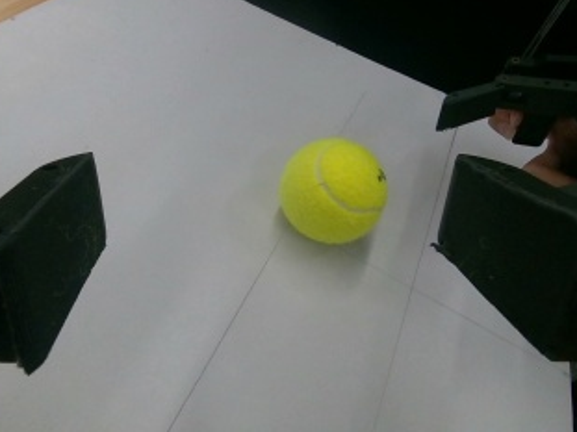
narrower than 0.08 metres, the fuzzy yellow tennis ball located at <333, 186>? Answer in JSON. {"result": true}
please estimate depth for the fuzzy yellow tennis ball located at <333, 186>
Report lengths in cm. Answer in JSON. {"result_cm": 23.0}
